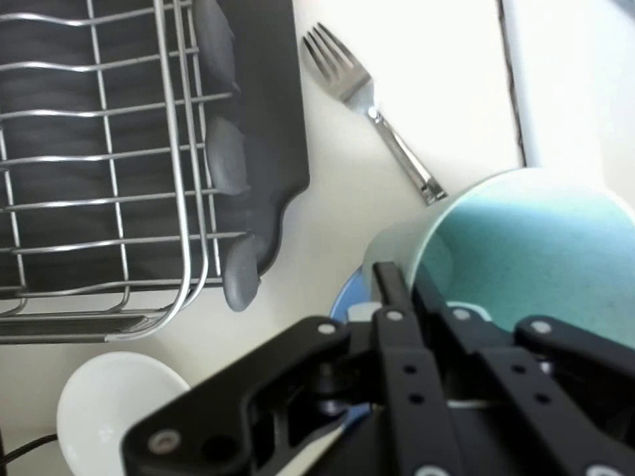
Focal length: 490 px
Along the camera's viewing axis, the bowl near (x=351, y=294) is 30.5 cm out.
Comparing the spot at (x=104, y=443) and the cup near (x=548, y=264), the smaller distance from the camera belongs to the cup near (x=548, y=264).
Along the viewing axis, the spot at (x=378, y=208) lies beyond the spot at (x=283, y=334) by 23.8 cm.
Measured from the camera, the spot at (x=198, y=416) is 9.1 cm away.
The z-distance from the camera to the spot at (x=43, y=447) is 44.8 cm.
